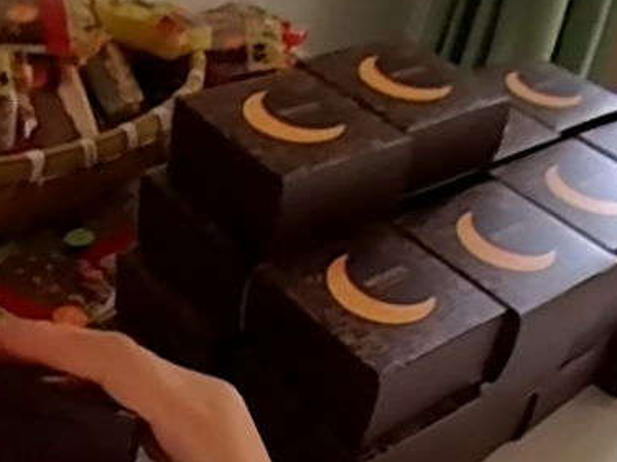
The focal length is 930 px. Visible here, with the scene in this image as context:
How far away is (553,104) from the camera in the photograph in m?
0.615

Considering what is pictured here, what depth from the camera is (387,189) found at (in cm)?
46.6

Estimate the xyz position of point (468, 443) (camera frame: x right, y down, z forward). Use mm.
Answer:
(83, 112, 503)

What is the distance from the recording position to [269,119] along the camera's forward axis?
451 mm

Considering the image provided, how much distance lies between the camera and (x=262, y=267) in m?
0.431

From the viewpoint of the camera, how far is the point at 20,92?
563mm

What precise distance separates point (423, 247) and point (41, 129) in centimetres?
25.6

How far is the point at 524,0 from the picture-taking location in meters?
1.469

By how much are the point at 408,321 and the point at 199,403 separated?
135 millimetres

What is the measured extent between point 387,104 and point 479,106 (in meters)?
0.057

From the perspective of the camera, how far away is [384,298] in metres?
0.429

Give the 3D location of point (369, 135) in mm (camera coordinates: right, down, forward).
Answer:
(29, -46, 454)

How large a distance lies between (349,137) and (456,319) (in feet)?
0.325

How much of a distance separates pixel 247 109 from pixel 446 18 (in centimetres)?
122.7

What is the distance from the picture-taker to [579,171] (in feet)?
1.812

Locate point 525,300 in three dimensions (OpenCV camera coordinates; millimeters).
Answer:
(101, 32, 448)

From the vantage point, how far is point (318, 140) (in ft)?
1.448
